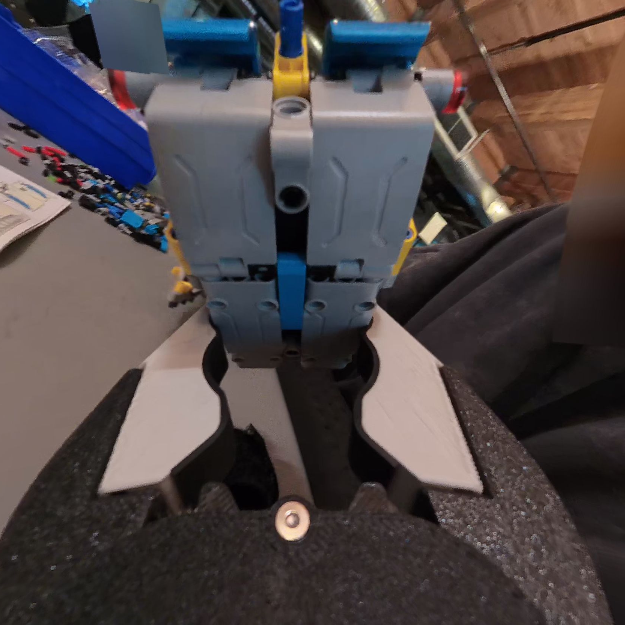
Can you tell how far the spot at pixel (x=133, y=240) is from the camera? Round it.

0.37m

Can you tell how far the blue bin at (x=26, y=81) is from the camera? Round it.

0.41m

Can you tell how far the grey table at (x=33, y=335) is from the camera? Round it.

0.17m

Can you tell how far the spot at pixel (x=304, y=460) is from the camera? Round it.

0.25m

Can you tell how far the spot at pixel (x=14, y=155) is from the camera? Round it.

0.34m

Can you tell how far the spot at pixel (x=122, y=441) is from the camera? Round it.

0.07m

